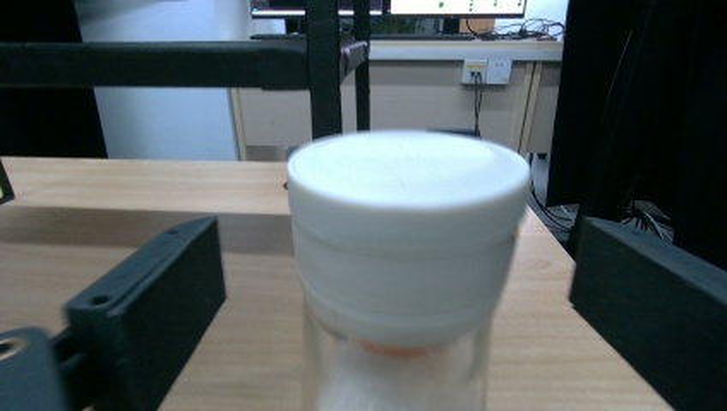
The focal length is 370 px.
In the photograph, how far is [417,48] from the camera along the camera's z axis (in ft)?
4.08

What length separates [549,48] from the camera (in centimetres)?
121.0

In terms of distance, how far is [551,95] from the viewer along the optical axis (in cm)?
128.9

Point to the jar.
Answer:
(407, 249)

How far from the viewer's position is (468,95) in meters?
1.30

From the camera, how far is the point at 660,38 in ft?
2.92
